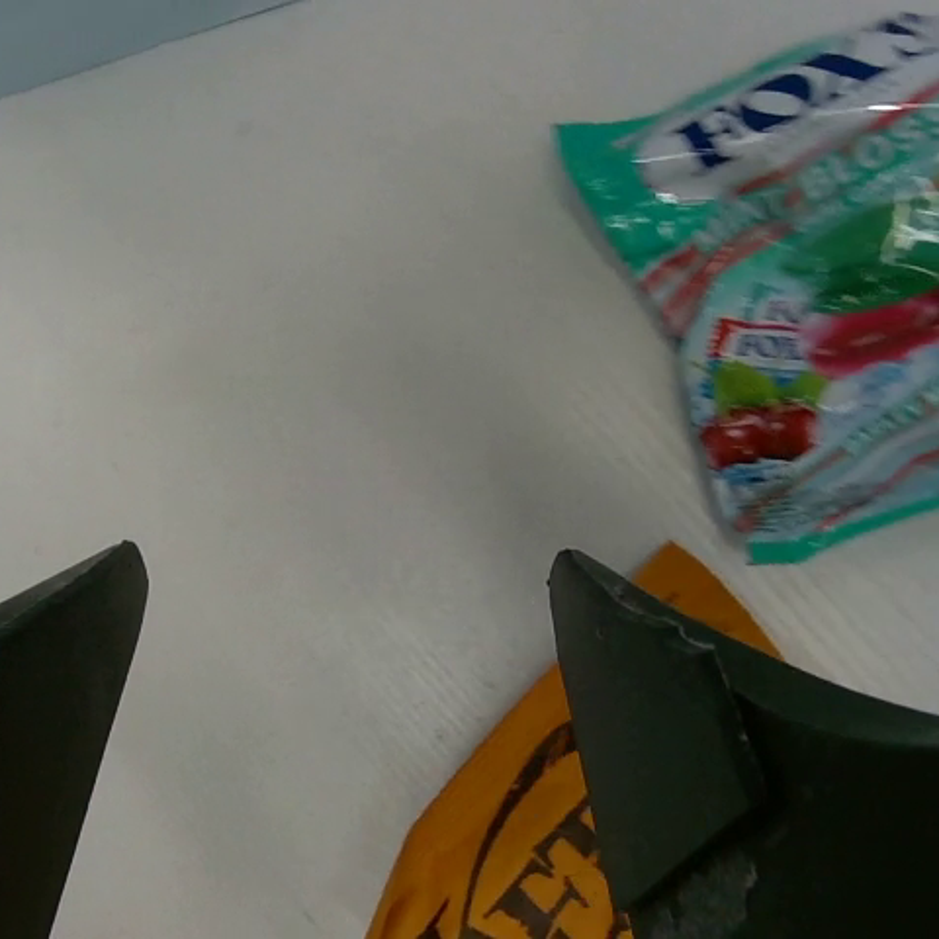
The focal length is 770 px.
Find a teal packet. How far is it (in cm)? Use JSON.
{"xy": [804, 216], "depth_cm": 23.4}
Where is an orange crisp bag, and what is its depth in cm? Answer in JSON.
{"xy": [497, 861], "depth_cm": 24.3}
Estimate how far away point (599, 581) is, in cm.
12.2
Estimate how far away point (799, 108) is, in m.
0.222
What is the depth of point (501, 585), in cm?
28.4
